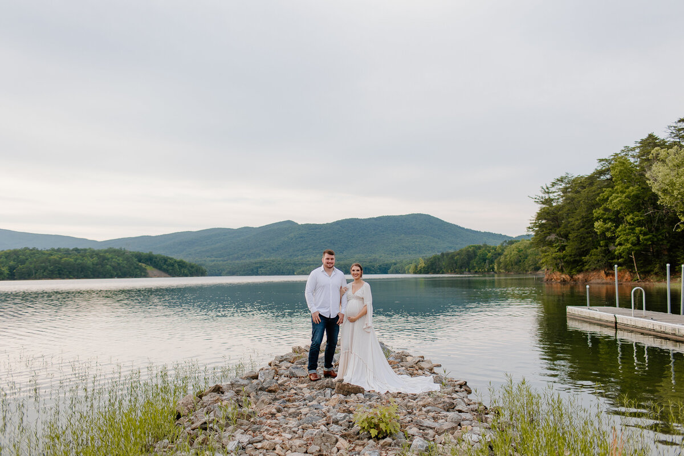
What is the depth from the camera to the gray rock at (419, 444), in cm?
655.9
